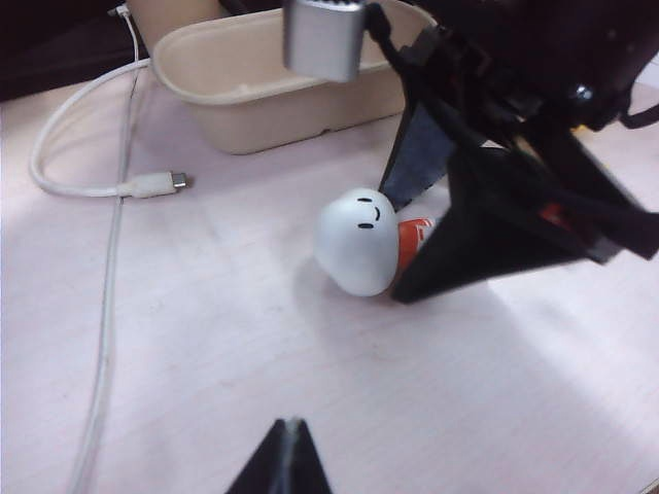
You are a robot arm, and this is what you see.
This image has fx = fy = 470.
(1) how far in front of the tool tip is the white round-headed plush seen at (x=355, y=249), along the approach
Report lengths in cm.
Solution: Roughly 10.9 cm
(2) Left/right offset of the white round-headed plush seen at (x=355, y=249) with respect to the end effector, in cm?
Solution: Right 1.6 cm
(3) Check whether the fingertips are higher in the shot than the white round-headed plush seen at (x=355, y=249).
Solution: No
